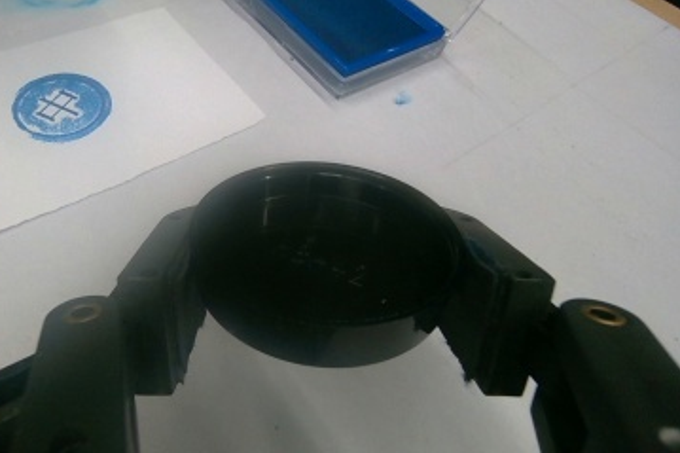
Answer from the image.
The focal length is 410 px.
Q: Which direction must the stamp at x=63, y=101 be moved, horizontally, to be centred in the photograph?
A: Right
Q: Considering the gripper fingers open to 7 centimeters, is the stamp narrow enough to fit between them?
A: Yes
